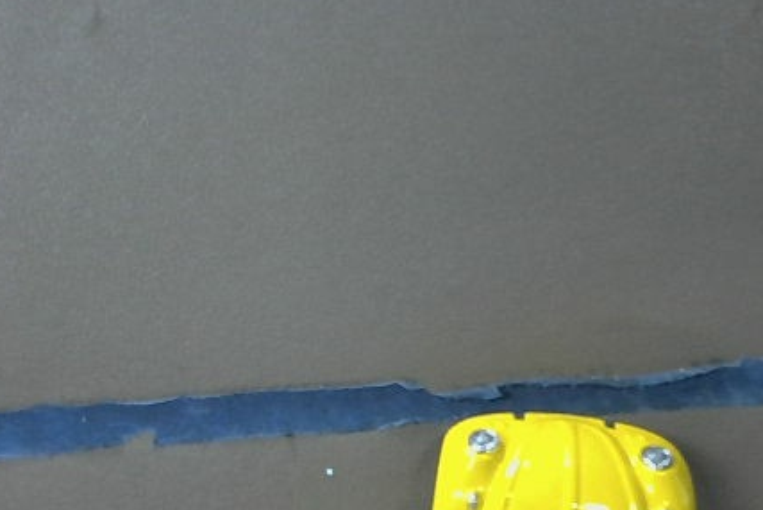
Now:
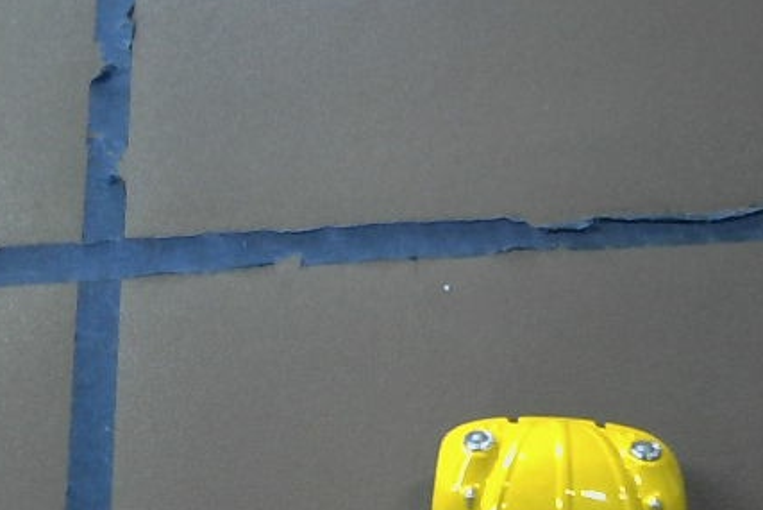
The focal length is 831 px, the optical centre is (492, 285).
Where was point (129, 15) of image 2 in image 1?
out of view
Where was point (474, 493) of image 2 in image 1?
moved
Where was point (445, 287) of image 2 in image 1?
[329, 470]
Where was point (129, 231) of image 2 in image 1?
out of view
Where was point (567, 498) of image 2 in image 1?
moved
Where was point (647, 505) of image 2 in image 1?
moved
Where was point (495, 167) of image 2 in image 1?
[386, 318]
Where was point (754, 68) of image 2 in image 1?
[710, 184]
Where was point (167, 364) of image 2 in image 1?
out of view
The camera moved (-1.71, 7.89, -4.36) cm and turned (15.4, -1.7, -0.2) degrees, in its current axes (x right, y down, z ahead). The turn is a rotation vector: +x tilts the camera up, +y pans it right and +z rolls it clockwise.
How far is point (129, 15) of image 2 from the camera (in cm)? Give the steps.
Match in image 1: out of view, so can't triangulate
Depth by eye ~ 21.3 cm
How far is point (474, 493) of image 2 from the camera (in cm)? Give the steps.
Match in image 1: it moved, so can't triangulate
Depth by eye ~ 14.8 cm
